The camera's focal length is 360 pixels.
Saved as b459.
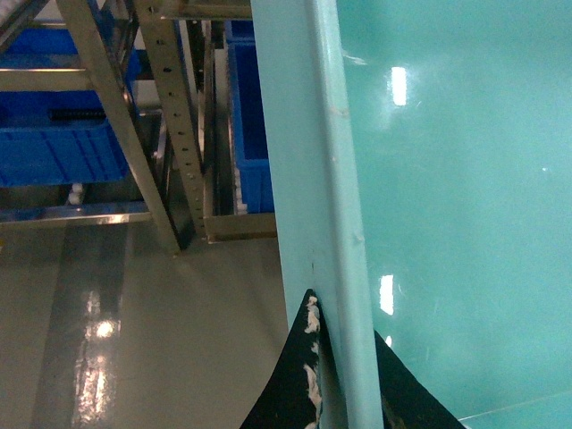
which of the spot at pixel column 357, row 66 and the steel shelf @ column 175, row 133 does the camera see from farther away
the steel shelf @ column 175, row 133

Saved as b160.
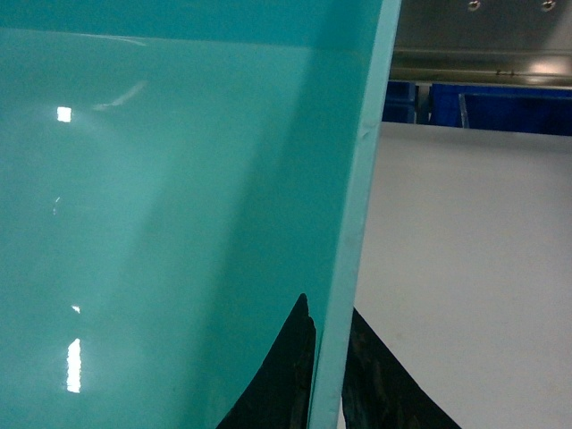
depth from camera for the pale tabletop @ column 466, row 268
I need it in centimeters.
about 33.4 cm

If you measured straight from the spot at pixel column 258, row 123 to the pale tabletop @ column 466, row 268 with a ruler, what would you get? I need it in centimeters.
about 25.5 cm

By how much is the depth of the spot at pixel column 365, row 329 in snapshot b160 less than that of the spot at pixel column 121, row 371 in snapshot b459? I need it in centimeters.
85.7 cm

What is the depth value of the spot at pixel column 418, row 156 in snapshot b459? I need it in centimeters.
about 17.1 cm

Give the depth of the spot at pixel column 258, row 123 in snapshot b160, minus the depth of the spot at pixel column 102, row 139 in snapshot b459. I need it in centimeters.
-59.6 cm

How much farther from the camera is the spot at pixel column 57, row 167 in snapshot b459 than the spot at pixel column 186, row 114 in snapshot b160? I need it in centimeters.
62.4 cm

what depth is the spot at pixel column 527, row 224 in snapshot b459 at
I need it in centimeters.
about 18.2 cm

